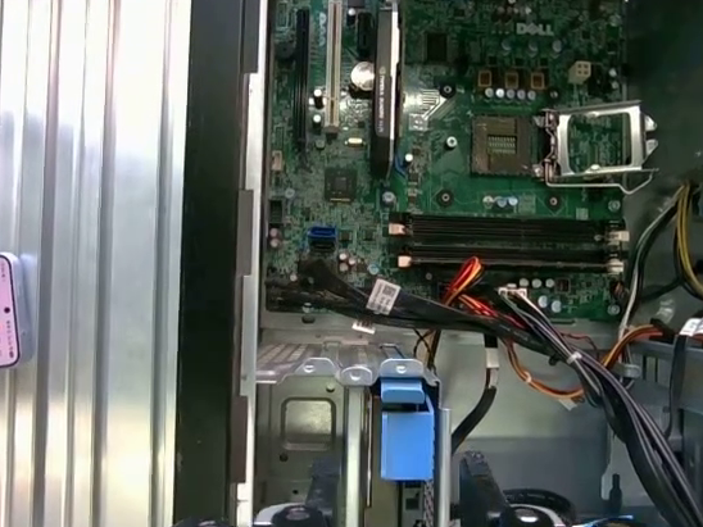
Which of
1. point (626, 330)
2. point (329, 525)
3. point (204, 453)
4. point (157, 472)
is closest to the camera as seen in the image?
point (329, 525)

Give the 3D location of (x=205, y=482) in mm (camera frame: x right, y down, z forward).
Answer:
(-51, 77, 179)

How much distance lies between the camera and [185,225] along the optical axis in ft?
0.600

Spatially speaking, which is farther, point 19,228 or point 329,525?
point 19,228

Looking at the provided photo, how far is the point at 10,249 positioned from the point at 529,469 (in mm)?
391

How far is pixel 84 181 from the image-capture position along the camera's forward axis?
0.357m

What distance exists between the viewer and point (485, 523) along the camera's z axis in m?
0.114

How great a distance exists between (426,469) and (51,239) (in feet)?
0.981

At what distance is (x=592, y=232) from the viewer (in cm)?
33.8

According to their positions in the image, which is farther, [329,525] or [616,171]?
[616,171]

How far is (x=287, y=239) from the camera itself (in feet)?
1.111

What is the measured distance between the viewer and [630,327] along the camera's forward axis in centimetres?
32.5

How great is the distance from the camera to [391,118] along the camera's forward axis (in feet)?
0.910

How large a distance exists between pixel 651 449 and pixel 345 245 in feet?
0.684

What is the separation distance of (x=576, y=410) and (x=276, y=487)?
0.217 metres

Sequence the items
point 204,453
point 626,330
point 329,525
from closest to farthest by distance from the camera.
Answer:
point 329,525 → point 204,453 → point 626,330

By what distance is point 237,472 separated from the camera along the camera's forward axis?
18.5cm

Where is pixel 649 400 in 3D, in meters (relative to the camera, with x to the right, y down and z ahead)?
(0.179, 0.082, 0.296)

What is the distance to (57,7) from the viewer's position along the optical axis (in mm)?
363

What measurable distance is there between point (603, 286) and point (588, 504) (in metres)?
0.157

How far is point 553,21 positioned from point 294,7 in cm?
18.0

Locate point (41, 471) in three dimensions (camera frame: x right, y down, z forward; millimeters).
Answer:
(-211, 142, 348)

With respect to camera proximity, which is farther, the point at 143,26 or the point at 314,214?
the point at 143,26
